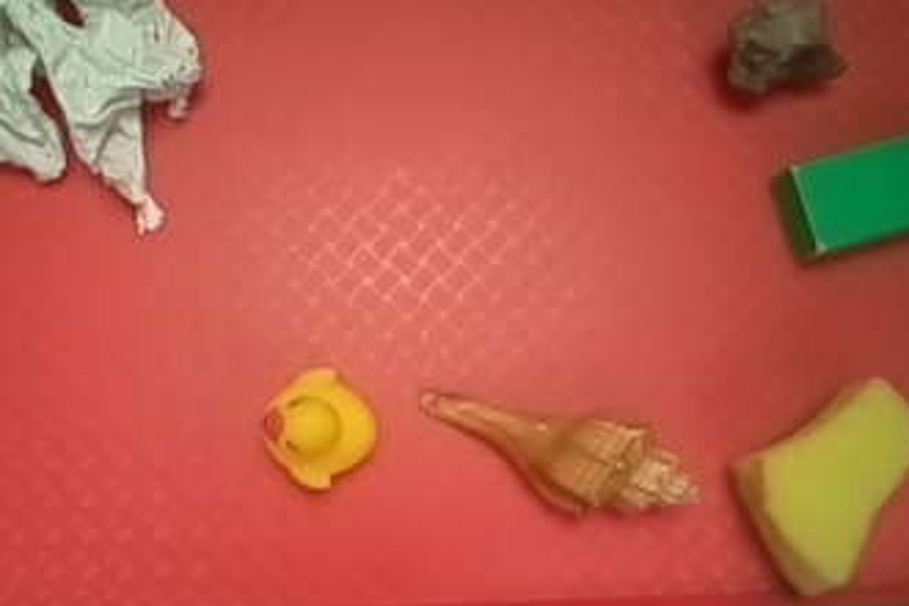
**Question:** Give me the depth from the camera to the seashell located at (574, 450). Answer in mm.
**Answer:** 271 mm

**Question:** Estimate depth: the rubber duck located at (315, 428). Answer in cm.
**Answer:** 27.6 cm

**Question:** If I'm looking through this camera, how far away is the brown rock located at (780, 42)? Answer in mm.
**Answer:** 271 mm

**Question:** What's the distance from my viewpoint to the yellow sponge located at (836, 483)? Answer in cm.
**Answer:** 27.4 cm

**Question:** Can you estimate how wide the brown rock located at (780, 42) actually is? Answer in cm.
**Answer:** 3.2 cm

